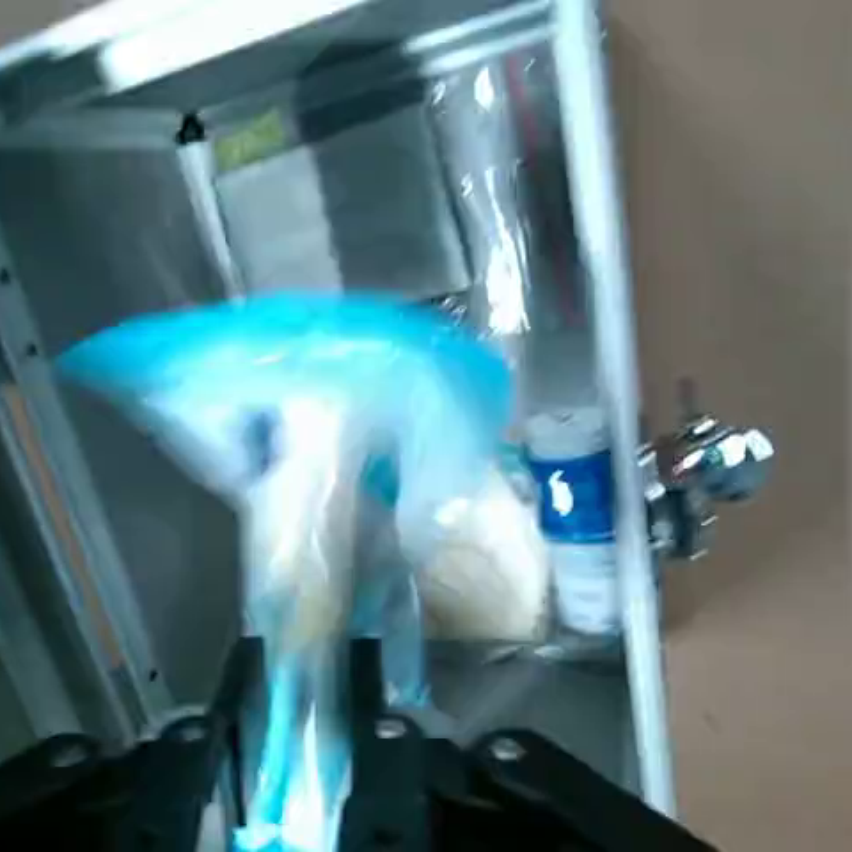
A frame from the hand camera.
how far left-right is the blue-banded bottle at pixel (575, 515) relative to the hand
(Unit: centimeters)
Should be 8.5 cm right.
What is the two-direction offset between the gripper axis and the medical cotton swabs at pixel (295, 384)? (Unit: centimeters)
To center the medical cotton swabs at pixel (295, 384) on the tool axis, the gripper moves 0.3 cm left and 6.4 cm up.
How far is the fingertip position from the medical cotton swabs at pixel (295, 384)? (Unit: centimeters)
Around 6.5 cm to the medical cotton swabs at pixel (295, 384).
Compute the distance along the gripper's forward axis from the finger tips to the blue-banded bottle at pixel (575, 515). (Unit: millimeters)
Around 80 mm forward.
